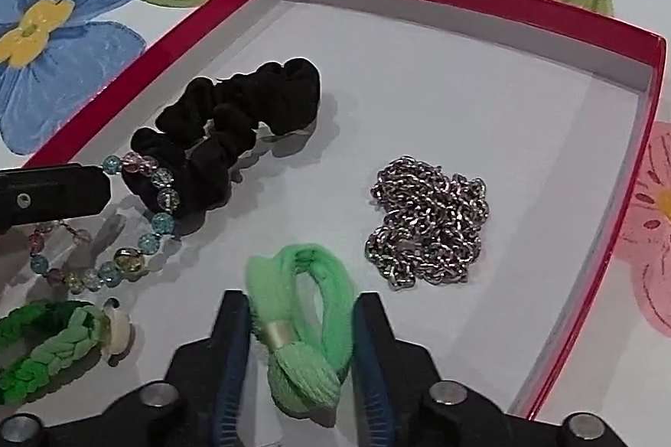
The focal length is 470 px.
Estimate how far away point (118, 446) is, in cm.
6.3
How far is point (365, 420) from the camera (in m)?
0.118
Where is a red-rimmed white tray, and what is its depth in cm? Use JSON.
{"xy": [529, 95], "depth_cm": 16.8}
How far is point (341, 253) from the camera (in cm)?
15.3
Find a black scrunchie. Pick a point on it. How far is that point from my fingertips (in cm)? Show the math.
Where the fingertips would meet: at (298, 313), depth ≈ 12.9 cm
Black scrunchie: at (278, 95), depth ≈ 18.4 cm
Forward = object depth - fingertip depth = 18.4 - 12.9 = 5.5 cm
Right of the fingertips ≈ -0.7 cm
Down from the fingertips ≈ -7.1 cm
Total distance = sqrt(forward^2 + right^2 + down^2) = sqrt(5.5^2 + (-0.7)^2 + (-7.1)^2) = 9.0 cm
